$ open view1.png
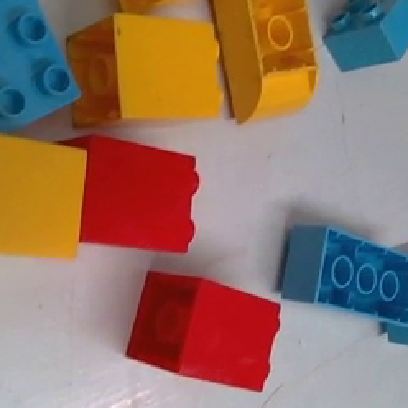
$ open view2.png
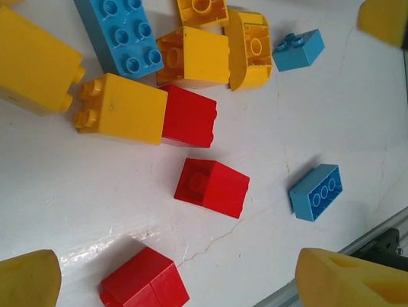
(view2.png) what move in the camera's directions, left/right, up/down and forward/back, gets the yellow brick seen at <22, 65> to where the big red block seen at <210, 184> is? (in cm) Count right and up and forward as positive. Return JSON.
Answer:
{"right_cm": 9.1, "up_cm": -5.9, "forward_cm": 6.8}
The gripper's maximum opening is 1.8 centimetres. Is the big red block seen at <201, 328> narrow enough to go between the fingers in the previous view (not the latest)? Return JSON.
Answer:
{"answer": false}
